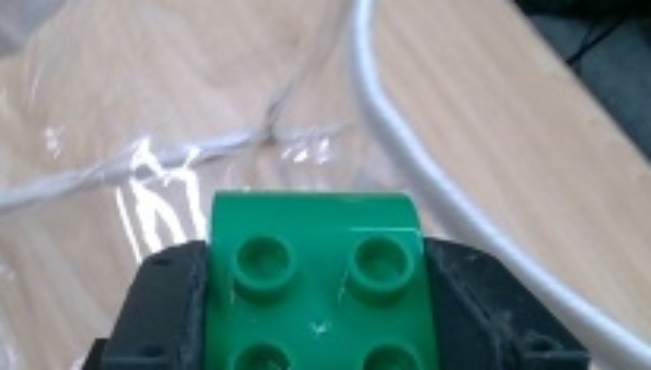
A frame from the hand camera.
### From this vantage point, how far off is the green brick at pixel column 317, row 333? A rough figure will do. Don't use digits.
Nine centimetres.

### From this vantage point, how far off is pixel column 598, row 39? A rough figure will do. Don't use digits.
One hundred seventy centimetres.

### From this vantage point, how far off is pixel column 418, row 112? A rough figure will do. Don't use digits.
Forty-three centimetres.

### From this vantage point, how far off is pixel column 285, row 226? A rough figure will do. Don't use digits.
Ten centimetres.

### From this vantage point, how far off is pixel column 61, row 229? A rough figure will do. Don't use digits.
Thirty-one centimetres.

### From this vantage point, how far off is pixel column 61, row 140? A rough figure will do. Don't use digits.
Thirty-four centimetres.

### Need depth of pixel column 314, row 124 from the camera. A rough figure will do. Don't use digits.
Forty centimetres.

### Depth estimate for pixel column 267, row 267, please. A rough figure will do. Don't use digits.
Nine centimetres.

